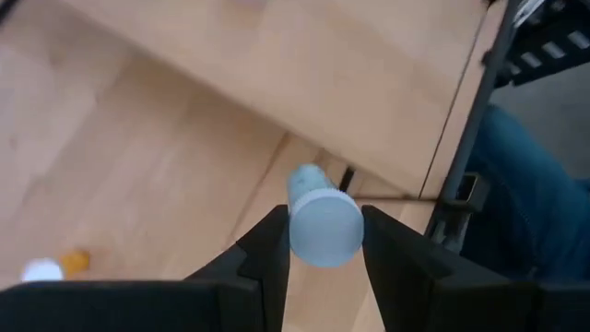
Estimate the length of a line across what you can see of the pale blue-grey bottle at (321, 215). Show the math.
Actual size ~ 2.3 cm
Endpoints: (289, 215), (361, 215)
Size in pixels = 361 - 289 = 72 px
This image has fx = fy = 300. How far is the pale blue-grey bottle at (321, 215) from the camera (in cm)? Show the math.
Distance = focal length * actual size / size in pixels = 300 * 2.3 / 72 = 9.6 cm
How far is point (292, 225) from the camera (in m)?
0.094
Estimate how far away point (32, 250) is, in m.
0.281
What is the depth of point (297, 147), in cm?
35.7
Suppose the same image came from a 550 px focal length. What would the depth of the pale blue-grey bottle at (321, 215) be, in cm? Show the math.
Distance = focal length * actual size / size in pixels = 550 * 2.3 / 72 = 17.6 cm
